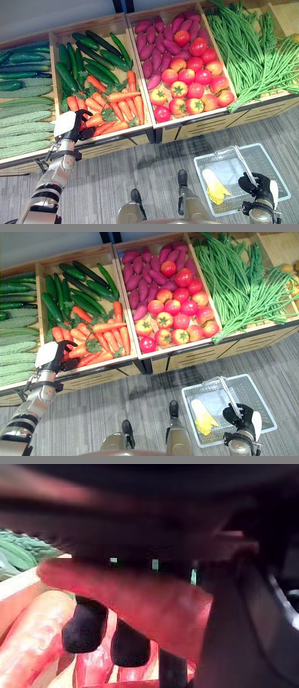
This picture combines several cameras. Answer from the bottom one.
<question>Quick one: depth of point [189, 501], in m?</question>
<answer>0.046 metres.</answer>
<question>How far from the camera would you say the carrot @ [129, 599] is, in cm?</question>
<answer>8.4 centimetres.</answer>
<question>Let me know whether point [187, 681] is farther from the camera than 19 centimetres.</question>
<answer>no</answer>
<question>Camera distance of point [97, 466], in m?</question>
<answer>It's about 0.043 metres away.</answer>
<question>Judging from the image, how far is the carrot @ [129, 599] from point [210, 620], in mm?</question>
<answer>Close to 30 millimetres.</answer>
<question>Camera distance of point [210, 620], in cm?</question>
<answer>Around 6.3 centimetres.</answer>
